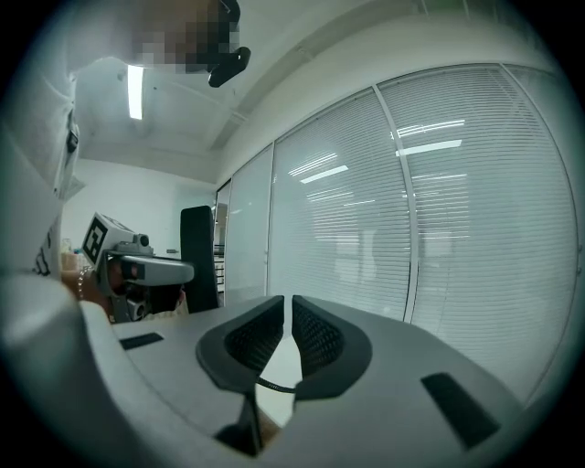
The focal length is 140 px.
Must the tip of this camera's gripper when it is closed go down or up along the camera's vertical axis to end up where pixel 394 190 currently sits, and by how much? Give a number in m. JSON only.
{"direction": "up", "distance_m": 0.261}

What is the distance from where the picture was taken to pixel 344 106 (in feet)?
2.717

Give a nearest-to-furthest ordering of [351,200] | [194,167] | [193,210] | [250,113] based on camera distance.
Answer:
[193,210], [351,200], [250,113], [194,167]

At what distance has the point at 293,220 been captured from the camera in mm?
1075

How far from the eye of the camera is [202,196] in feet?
8.177

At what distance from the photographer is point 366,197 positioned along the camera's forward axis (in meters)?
0.720

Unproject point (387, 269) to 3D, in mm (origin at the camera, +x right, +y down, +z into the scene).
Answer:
(482, 200, 615)

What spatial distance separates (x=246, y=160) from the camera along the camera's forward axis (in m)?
1.755

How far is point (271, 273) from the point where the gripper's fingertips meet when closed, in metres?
1.154

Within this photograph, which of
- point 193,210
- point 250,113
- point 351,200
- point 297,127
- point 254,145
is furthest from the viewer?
point 250,113

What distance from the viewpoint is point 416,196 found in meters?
0.533

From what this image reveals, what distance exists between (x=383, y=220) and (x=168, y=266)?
821 millimetres

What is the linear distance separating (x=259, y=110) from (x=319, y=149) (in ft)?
5.541

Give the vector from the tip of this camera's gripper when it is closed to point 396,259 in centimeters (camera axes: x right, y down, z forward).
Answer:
(52.4, 9.2, 48.4)

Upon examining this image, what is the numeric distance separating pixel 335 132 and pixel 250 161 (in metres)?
1.217

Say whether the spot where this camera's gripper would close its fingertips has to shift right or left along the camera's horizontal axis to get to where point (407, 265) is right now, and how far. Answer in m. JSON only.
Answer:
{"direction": "right", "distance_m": 0.563}

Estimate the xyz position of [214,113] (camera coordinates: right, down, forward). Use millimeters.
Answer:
(-1415, -2098, 1841)

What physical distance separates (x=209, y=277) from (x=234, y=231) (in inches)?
69.00

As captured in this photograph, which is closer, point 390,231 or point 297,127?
point 390,231

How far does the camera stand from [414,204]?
1.708 feet

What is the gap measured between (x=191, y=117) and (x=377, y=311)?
3.618 metres

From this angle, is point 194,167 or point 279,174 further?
point 194,167

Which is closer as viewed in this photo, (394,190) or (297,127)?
(394,190)

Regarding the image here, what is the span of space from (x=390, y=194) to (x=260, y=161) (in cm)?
139.5

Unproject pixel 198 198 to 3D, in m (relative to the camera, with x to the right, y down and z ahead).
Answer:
(-1.898, -0.634, 2.434)

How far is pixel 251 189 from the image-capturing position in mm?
1569

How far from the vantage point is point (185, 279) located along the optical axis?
0.137 meters
